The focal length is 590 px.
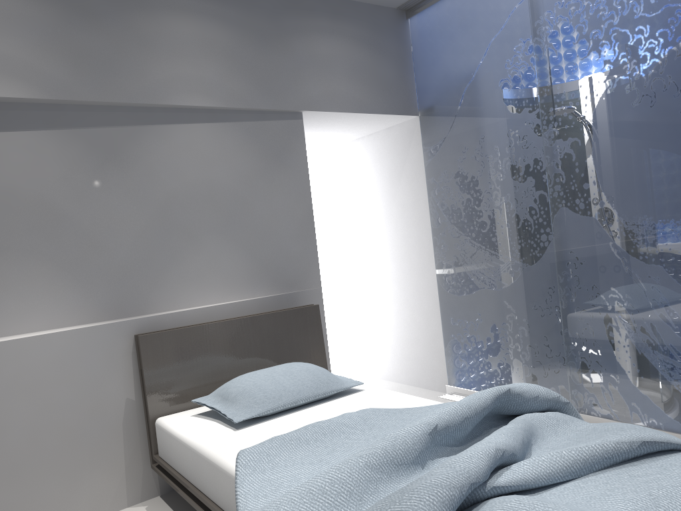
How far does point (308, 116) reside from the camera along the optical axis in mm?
3824

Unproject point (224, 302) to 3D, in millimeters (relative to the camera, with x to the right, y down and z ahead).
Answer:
(-657, 265, 3340)

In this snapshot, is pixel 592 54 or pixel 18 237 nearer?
pixel 18 237

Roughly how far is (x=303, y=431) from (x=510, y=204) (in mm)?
2095

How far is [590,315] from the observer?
10.4 feet

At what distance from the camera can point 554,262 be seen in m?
3.35

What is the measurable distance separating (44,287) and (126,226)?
49 centimetres

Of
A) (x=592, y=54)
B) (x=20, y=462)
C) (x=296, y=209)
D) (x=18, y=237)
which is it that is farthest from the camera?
(x=296, y=209)

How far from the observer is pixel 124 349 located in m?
2.89

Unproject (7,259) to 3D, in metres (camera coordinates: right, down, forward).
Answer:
(-1.56, 0.02, 2.77)

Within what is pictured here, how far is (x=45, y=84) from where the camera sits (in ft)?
9.24

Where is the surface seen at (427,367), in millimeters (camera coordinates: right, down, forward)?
(653, 836, 4401)

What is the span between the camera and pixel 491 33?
3.56 metres

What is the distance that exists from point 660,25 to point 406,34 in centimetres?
184

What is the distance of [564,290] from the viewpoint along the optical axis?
3.28m

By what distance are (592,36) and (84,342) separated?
2922 mm

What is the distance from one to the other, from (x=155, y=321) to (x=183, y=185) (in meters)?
0.76

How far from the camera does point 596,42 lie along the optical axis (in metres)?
2.98

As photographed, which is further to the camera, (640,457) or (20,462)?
(20,462)

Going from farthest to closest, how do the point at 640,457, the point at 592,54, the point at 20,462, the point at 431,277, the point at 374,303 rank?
1. the point at 374,303
2. the point at 431,277
3. the point at 592,54
4. the point at 20,462
5. the point at 640,457

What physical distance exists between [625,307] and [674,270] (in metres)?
0.32

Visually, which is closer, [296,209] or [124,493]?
[124,493]

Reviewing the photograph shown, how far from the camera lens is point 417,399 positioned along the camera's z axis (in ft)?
8.69
